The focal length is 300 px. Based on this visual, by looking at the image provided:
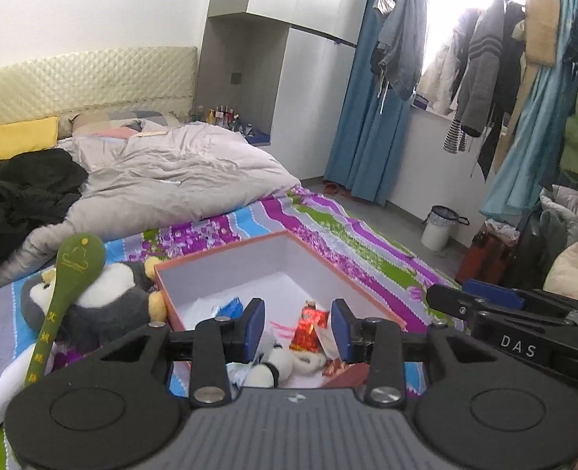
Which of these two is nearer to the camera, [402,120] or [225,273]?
[225,273]

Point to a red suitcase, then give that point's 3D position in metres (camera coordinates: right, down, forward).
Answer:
[487,257], at (1.119, 0.127, 1.419)

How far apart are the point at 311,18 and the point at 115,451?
220.1cm

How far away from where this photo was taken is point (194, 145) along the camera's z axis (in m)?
1.210

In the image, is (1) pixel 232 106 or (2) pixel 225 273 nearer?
(2) pixel 225 273

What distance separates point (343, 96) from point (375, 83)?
0.303 metres

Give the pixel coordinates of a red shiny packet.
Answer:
(309, 331)

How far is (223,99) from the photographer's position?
2049 mm

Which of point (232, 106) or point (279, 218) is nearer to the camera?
point (279, 218)

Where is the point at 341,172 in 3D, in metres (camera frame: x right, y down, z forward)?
(0.460, -0.550, 2.581)

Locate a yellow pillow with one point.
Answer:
[16, 139]

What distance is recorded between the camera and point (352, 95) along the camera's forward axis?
2254mm

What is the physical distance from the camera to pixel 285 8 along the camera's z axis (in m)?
1.475

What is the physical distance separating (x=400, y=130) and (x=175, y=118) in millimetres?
1633

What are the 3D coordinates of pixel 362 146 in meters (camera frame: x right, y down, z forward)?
(0.602, -0.731, 2.331)

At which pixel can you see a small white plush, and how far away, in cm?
(275, 365), 42.8 cm

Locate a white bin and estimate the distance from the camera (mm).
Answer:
(439, 227), 1963 mm

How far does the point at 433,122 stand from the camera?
1.980 metres

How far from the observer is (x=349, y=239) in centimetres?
88.4

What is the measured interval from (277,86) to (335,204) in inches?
47.33

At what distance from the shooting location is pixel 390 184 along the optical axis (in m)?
2.367

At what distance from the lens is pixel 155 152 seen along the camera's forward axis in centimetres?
106.0

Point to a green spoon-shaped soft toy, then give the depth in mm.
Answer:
(80, 257), 427 mm
